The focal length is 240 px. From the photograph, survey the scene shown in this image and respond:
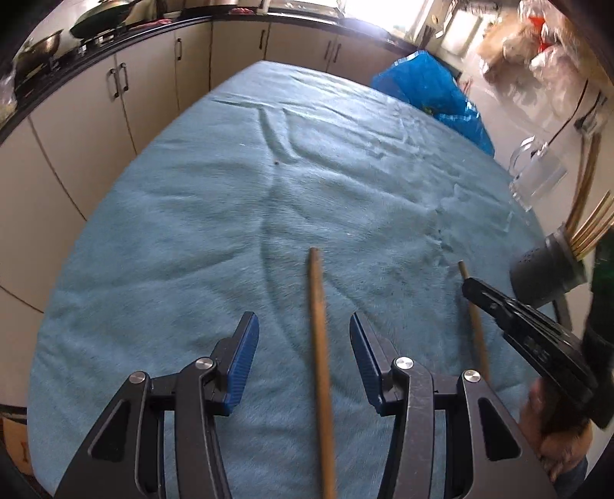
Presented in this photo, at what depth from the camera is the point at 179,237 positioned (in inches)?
5.78

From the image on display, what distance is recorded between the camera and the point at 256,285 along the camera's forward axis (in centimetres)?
14.5

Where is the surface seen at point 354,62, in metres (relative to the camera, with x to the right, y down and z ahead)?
(0.269, -1.066, 0.948)

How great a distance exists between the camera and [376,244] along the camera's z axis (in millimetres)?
183

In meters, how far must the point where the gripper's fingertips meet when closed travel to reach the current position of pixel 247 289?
0.040

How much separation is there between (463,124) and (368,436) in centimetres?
64.5

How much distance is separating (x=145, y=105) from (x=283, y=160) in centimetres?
102.8

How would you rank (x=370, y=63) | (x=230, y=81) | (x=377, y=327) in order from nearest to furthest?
(x=377, y=327) < (x=230, y=81) < (x=370, y=63)

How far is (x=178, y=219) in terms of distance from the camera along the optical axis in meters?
0.153

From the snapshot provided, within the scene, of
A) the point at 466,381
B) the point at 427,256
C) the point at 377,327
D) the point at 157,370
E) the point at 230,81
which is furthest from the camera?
the point at 230,81

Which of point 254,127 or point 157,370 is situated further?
point 254,127

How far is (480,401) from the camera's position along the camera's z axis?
5.1 cm

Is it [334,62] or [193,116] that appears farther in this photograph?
[334,62]

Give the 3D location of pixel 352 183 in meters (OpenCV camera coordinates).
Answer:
(0.044, -0.069, 0.211)

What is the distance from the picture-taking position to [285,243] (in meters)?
0.164

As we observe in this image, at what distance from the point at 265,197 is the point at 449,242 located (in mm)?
183

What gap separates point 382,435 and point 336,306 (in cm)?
9.4

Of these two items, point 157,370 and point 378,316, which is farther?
point 378,316

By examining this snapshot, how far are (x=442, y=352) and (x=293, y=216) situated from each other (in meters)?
0.158

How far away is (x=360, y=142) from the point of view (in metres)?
0.253

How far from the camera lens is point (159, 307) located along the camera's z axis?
122mm

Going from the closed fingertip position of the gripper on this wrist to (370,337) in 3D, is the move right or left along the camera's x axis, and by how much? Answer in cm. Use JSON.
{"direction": "right", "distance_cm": 2.8}

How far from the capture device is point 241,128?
219 millimetres

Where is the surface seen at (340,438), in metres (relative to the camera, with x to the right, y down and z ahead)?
(0.021, 0.108, 0.109)

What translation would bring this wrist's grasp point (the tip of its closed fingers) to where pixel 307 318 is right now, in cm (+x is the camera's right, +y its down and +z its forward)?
(0.2, 0.3, 1.2)

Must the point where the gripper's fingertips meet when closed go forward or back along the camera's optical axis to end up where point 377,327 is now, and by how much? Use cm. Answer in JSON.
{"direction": "forward", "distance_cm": 1.9}

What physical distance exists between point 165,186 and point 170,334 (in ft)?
0.389
